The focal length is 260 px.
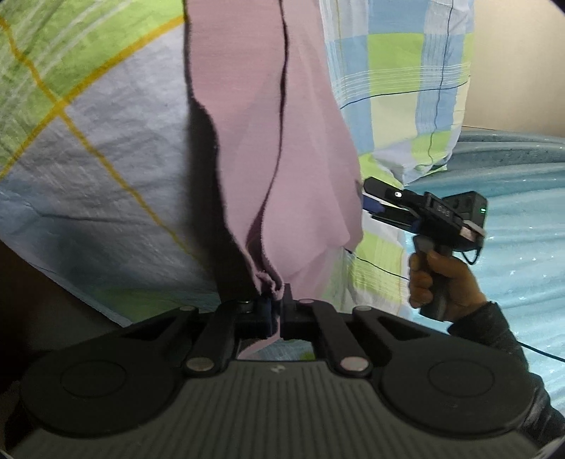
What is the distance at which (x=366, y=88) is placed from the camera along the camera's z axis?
532 millimetres

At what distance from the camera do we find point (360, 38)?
42.9 centimetres

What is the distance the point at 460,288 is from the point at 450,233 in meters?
0.078

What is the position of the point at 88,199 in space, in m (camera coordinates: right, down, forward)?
(-0.086, -0.012, 0.095)

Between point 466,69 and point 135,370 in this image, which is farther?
point 466,69

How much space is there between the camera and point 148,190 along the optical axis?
101 millimetres

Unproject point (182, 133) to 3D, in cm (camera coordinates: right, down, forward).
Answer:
(-3.6, -3.5, 9.0)

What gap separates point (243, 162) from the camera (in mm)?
103

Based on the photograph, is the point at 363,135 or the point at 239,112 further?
the point at 363,135

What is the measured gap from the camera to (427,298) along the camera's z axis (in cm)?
27.3

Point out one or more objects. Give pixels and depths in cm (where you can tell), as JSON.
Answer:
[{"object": "pale blue cover", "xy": [523, 247]}, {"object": "checked bedsheet", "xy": [88, 141], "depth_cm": 7.8}, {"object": "mauve garment", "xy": [283, 148]}]

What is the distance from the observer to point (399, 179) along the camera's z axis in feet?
2.489

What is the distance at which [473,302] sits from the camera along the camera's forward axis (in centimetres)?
25.3

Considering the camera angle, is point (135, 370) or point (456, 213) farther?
point (456, 213)

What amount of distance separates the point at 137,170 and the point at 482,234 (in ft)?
1.092

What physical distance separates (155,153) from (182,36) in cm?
4.6

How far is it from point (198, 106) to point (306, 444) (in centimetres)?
10.2

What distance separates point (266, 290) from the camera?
125 millimetres
